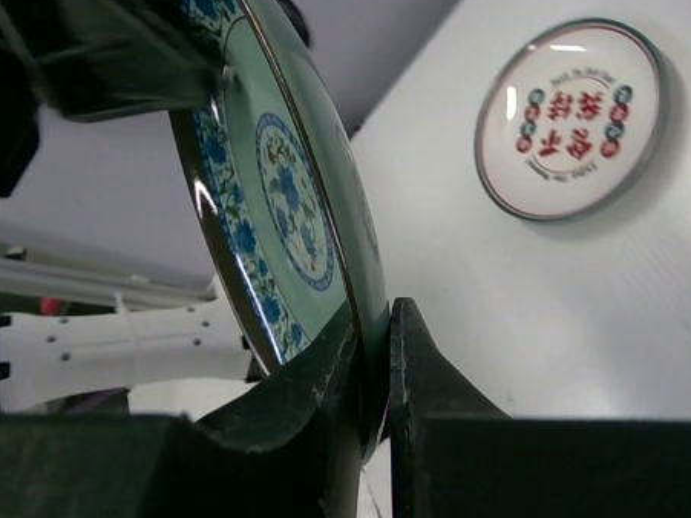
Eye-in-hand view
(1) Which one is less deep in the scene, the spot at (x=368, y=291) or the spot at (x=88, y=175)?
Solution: the spot at (x=368, y=291)
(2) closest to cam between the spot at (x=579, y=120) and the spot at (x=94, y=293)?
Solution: the spot at (x=579, y=120)
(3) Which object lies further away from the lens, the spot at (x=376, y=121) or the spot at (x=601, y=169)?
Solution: the spot at (x=376, y=121)
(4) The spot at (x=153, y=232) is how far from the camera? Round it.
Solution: 84 cm
